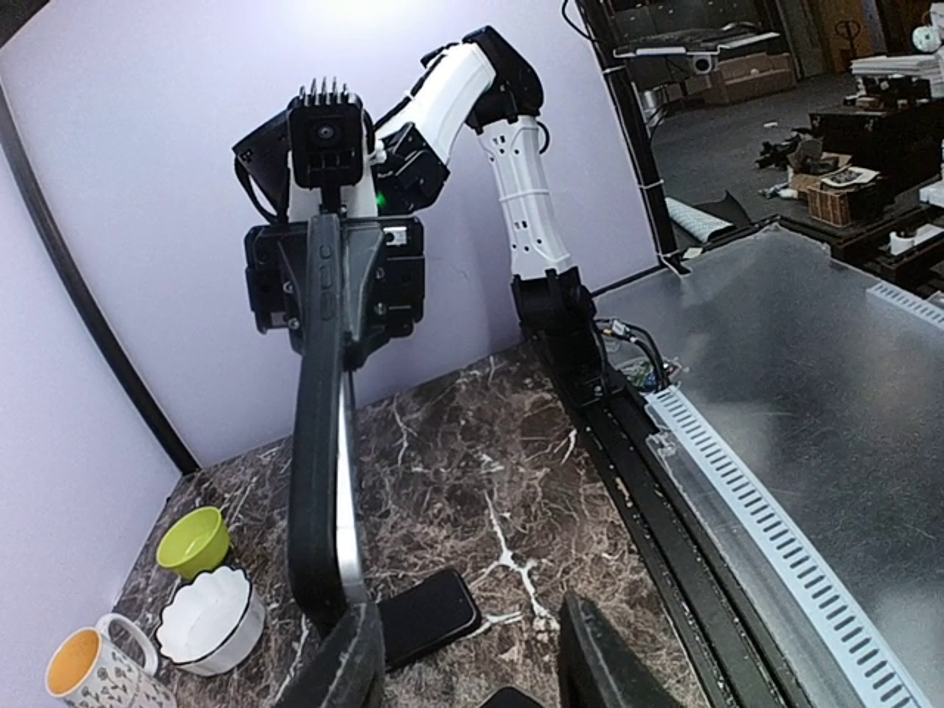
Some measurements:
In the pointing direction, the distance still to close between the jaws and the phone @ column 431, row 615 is eight inches.
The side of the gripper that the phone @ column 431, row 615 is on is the left.
